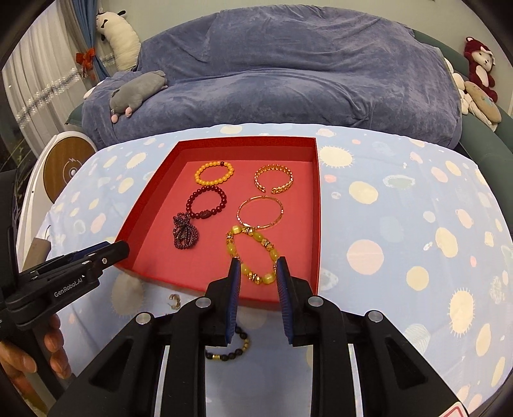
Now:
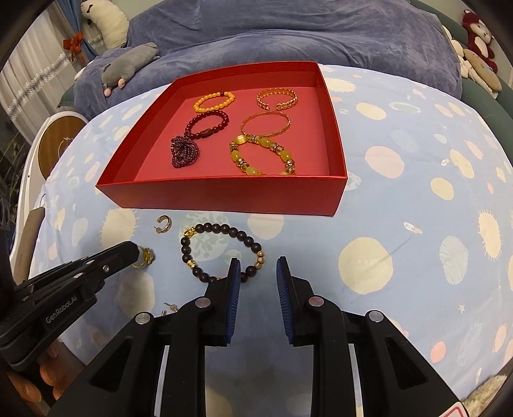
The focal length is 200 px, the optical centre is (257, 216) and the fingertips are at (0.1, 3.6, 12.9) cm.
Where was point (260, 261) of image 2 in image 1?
[246, 346]
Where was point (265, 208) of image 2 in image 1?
[252, 307]
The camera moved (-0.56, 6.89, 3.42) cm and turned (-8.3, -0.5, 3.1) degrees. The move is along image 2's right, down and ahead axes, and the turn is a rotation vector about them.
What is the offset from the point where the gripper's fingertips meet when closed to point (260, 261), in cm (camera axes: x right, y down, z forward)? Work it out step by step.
In image 1: (246, 346)
Lens distortion: too large to triangulate
Depth ~ 14.6 cm
Right of the camera = (x - centre x) * depth / focal length = (260 - 257) * 14.6 / 200 = 0.2 cm
Down from the camera = (y - centre y) * depth / focal length = (261 - 216) * 14.6 / 200 = 3.3 cm
Offset = (right, down, depth) - fingertips = (0.2, 3.3, 14.6) - (0.1, 3.6, 12.9) = (0.1, -0.3, 1.7) cm
Would the fingertips close on that exact spot? no
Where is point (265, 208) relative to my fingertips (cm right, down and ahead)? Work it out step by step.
In image 1: (252, 307)
Lens distortion: too large to triangulate
Depth ~ 15.9 cm
Right of the camera = (x - centre x) * depth / focal length = (265 - 257) * 15.9 / 200 = 0.6 cm
Down from the camera = (y - centre y) * depth / focal length = (208 - 216) * 15.9 / 200 = -0.6 cm
Offset = (right, down, depth) - fingertips = (0.6, -0.6, 15.9) - (0.1, 3.6, 12.9) = (0.5, -4.2, 3.0) cm
Would the fingertips close on that exact spot? no
